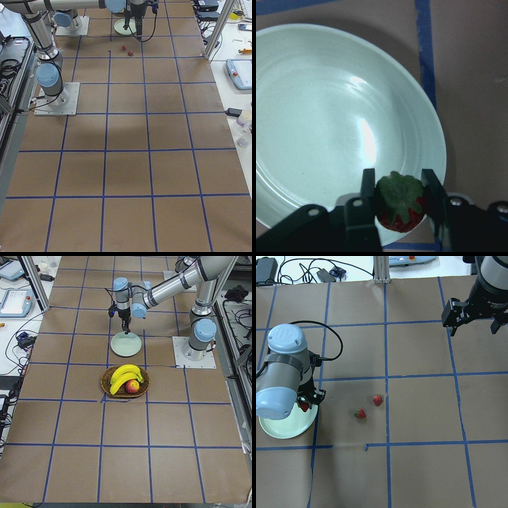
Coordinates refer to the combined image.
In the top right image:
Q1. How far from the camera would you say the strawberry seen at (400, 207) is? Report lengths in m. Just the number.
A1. 0.133

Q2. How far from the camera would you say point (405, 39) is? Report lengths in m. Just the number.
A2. 0.171

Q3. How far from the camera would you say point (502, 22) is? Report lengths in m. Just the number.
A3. 0.157

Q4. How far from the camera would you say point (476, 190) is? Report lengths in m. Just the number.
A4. 0.210

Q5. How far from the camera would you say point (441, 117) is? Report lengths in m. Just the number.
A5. 0.189

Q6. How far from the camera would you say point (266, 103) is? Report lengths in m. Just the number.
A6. 0.199

